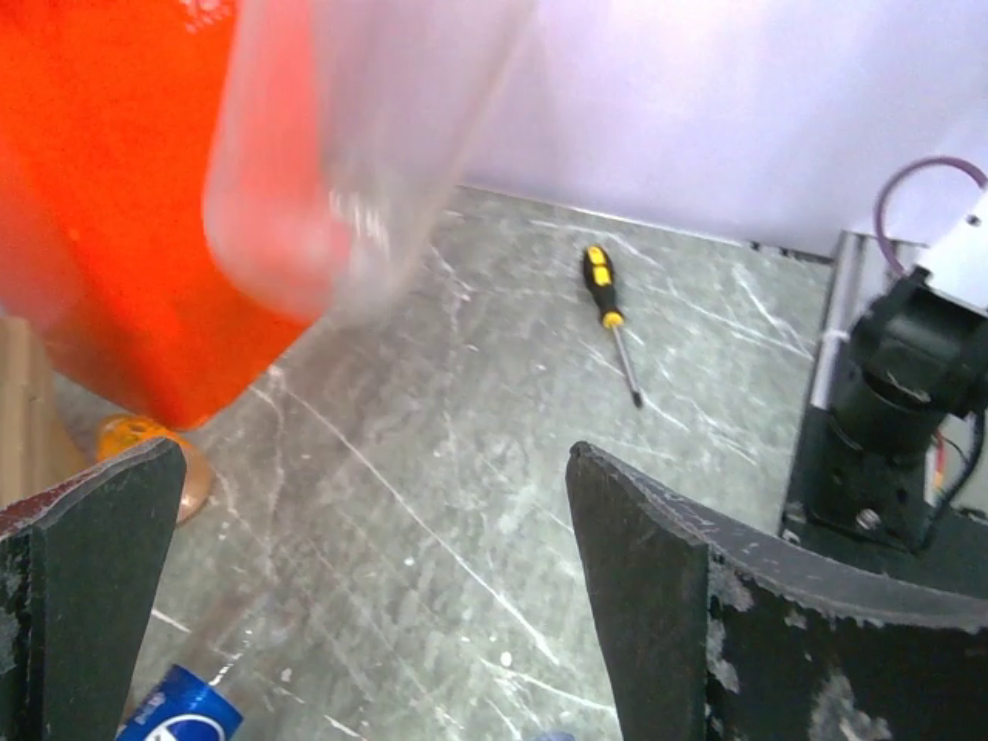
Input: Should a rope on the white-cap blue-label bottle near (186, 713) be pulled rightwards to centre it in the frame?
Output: Yes.
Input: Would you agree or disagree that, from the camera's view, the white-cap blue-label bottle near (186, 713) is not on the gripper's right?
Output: Agree.
